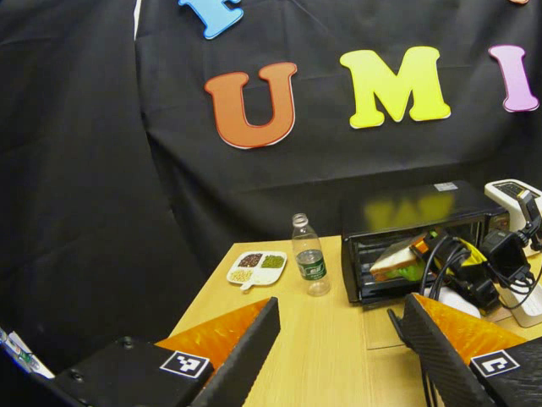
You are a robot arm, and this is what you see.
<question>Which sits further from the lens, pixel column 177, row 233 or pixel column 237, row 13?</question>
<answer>pixel column 177, row 233</answer>
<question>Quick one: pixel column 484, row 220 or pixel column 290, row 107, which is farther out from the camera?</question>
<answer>pixel column 290, row 107</answer>
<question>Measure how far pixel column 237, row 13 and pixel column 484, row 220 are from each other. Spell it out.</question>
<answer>one hundred centimetres</answer>
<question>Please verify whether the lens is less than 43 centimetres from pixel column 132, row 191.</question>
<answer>no</answer>
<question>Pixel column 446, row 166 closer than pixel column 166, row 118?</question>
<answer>yes</answer>
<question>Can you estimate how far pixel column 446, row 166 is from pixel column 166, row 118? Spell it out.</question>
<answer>ninety-six centimetres</answer>
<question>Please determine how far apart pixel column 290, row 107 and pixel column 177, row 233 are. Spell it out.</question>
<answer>sixty-five centimetres</answer>
